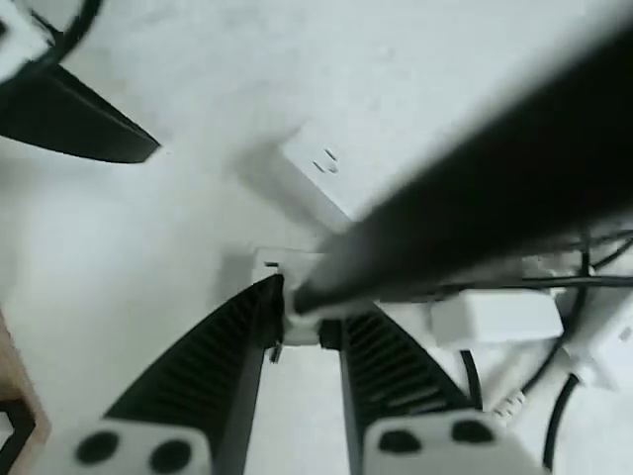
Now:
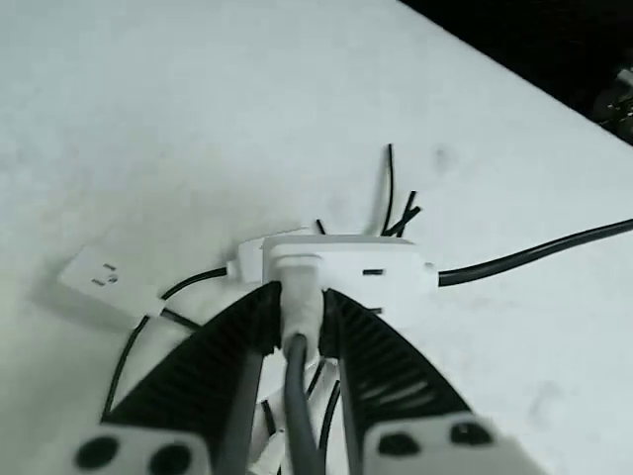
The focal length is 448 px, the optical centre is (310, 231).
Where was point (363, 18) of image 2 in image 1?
out of view
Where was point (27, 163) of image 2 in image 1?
[263, 29]
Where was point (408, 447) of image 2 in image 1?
on the gripper
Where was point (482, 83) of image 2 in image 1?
out of view
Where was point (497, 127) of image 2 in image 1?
out of view
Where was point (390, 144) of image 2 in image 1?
out of view
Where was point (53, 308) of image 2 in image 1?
[265, 184]
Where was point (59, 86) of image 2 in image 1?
out of view
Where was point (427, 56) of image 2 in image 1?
out of view
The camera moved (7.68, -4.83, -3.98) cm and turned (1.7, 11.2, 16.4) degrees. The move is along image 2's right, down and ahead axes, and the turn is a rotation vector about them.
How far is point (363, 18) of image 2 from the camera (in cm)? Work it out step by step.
Match in image 1: out of view, so can't triangulate
Depth ~ 40.2 cm
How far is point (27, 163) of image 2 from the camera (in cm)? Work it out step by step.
Match in image 1: (263, 29)
Lens distortion: small
Without the rotation = (263, 29) rotated by (-1.7, -11.2, -16.4) degrees = (117, 69)
Parallax in y = 69 - 163 = -94 px
Pixels from centre = 69 - 231 = -162 px
Depth = (focal length * move down - pixels from centre * move ahead) / parallax = (448 * (-4.83) - (-162) * (-3.98)) / (-94) = (-2163.84 - 644.76) / (-94) = -2808.6 / (-94) = 29.9 cm
